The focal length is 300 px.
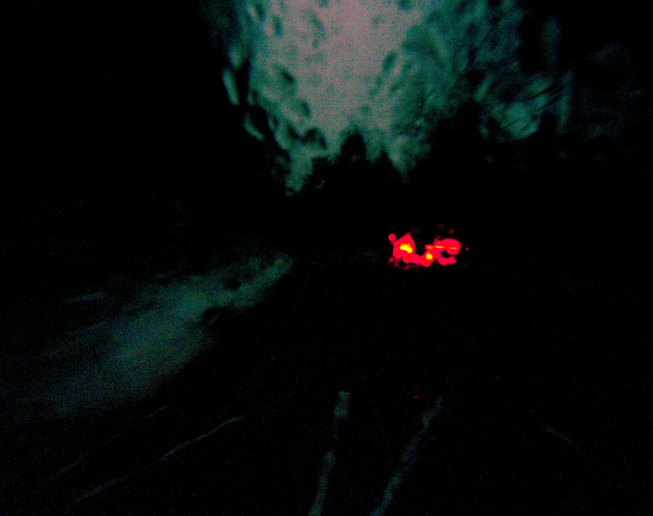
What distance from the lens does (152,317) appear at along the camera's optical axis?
562 centimetres

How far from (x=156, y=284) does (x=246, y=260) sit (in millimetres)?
7737

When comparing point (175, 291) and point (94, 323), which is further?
point (175, 291)

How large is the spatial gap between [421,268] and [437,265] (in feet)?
1.41

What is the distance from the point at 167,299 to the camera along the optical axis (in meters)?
6.37

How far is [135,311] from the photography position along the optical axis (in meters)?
5.44

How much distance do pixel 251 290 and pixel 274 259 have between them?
38.5 ft

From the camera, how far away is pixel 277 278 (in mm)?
12932

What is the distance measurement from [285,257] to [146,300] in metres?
22.5

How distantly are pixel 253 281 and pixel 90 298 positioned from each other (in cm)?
673

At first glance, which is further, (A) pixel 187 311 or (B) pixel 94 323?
(A) pixel 187 311

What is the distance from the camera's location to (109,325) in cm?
478

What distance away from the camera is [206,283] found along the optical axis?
8.22 meters

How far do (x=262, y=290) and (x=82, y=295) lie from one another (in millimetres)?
5568

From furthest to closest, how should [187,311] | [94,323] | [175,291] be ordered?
1. [175,291]
2. [187,311]
3. [94,323]

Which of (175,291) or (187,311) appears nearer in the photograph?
(187,311)

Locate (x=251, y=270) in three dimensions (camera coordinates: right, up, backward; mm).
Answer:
(-3266, -545, -13207)

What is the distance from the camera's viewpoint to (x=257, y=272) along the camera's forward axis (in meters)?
13.8

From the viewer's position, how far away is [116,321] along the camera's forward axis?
16.2ft

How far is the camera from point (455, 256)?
25.7 ft

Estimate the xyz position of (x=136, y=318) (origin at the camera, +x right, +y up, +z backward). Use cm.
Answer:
(-322, -101, -532)

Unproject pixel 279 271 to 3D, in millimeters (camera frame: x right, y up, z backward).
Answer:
(-2499, -705, -16310)

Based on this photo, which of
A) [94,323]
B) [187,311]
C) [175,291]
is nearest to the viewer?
[94,323]
